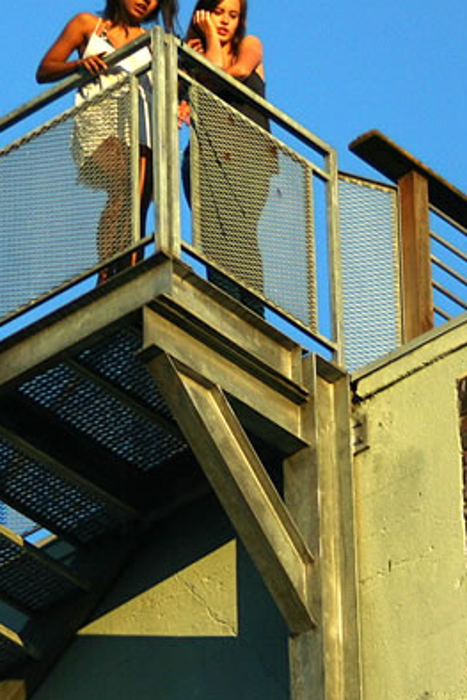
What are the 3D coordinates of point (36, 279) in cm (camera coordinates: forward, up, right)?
(1366, 34, -95)

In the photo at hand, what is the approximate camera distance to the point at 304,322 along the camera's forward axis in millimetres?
13877

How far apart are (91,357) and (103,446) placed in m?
0.97

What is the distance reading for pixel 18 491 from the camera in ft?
46.7

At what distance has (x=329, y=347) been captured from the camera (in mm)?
13882

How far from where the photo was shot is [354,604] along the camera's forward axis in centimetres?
1332

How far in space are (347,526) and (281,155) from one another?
1961mm

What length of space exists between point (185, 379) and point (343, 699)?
1.62m

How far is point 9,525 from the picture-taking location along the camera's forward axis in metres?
14.7

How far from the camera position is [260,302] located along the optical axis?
13784mm

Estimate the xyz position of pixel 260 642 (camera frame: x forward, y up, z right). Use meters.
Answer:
(13.87, -1.42, 0.13)

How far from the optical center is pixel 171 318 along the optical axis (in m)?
13.1

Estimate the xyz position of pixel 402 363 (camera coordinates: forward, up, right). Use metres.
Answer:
(14.01, -0.07, 0.83)

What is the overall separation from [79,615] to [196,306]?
2.43m

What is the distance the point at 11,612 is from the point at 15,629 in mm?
381

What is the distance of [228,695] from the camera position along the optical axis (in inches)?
546

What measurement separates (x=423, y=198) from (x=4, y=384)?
2.57 metres

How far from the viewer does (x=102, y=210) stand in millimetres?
13595
